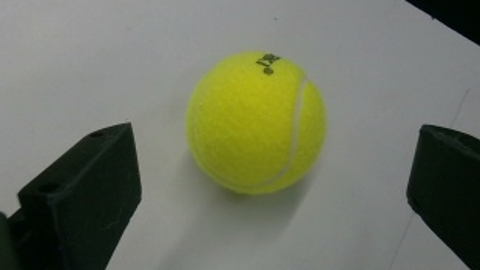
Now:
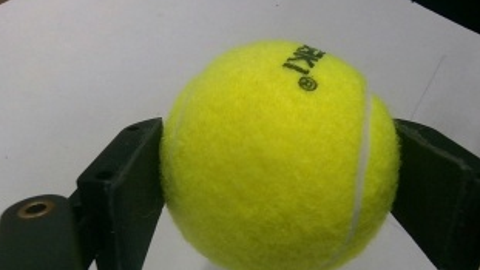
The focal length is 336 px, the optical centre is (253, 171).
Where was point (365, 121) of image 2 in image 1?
moved
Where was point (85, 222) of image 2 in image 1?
on the gripper
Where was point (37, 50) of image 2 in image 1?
out of view
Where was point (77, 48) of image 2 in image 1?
[18, 74]
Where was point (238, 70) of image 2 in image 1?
moved
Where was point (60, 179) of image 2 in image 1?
out of view
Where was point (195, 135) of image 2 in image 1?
moved
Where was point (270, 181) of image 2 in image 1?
moved
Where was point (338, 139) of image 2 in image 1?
moved
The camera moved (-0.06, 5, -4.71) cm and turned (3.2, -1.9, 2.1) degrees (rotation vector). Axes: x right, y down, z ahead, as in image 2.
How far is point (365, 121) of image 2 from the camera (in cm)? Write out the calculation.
In image 1: it moved, so can't triangulate
Estimated depth ≈ 6.6 cm
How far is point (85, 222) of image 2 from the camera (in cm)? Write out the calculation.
In image 1: it moves with the camera, so can't triangulate
Estimated depth ≈ 7.4 cm
